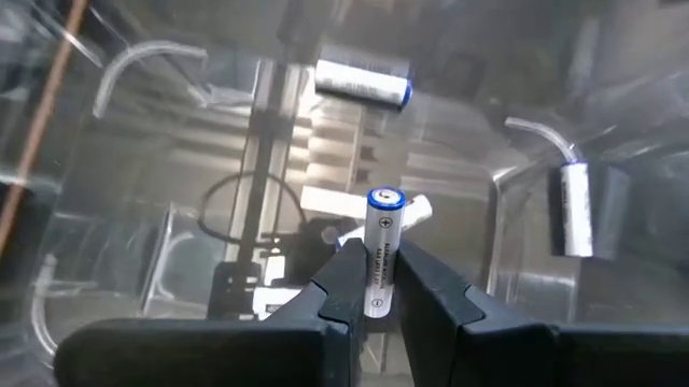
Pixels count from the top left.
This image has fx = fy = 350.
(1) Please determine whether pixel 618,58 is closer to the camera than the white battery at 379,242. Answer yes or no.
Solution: no
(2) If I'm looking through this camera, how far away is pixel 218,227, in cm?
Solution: Roughly 15.4 centimetres.
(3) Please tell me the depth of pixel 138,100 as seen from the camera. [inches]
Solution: Maybe 6.3 inches.
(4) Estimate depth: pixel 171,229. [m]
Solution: I'd estimate 0.152 metres.
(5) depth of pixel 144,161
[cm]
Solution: It's 15.5 centimetres away.
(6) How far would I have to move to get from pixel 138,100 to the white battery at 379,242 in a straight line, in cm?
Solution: Estimated: 13.3 centimetres.
